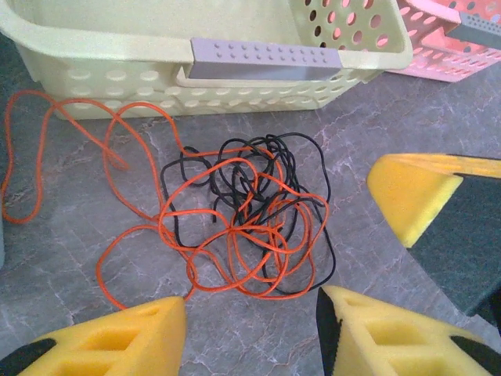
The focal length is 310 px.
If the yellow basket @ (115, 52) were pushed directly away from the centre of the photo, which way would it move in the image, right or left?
left
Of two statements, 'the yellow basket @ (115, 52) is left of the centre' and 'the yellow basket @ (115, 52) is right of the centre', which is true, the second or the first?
the first
